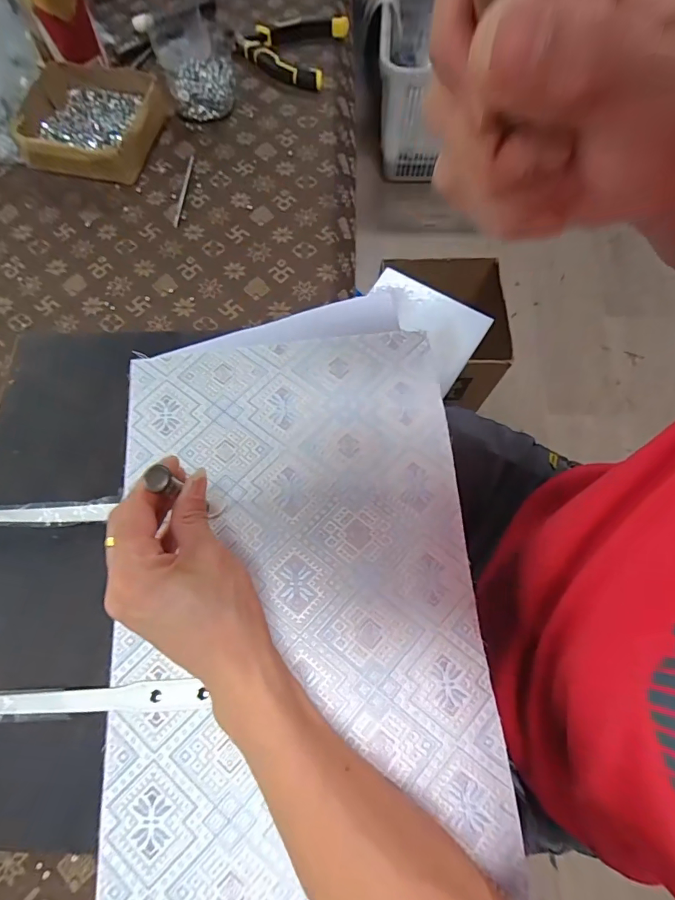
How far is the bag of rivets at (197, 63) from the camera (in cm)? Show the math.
Edge pixels: (178, 8), (222, 119)
Actual size ≈ 14.1 cm
Size in the image = sqrt((222 - 178)^2 + (119 - 8)^2) = 119 px
Focal length ≈ 440 px
Depth = focal length * actual size / size in the image = 440 * 14.1 / 119 = 52.1 cm
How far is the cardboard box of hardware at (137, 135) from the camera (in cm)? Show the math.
Edge pixels: (13, 123), (166, 123)
Actual size ≈ 17.0 cm
Size in the image = 166 - 13 = 153 px
Depth = focal length * actual size / size in the image = 440 * 17.0 / 153 = 48.9 cm
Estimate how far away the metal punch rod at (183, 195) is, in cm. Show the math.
Edge pixels: (193, 154), (175, 228)
Actual size ≈ 8.3 cm
Size in the image = sqrt((193 - 175)^2 + (228 - 154)^2) = 76 px
Depth = focal length * actual size / size in the image = 440 * 8.3 / 76 = 48.1 cm
